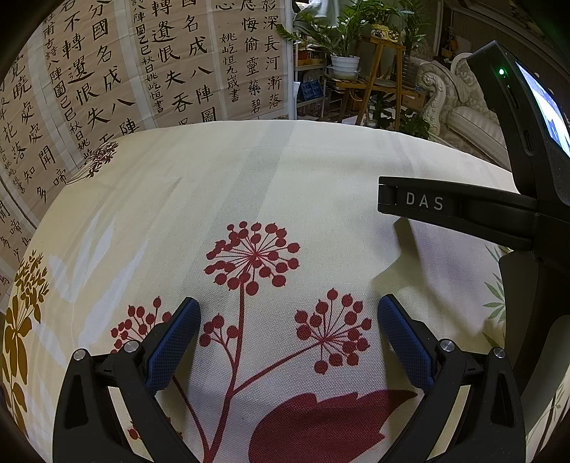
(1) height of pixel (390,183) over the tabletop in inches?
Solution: 1.8 inches
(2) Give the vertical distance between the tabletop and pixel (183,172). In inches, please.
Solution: 0.0 inches
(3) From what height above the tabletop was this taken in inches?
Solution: 4.4 inches
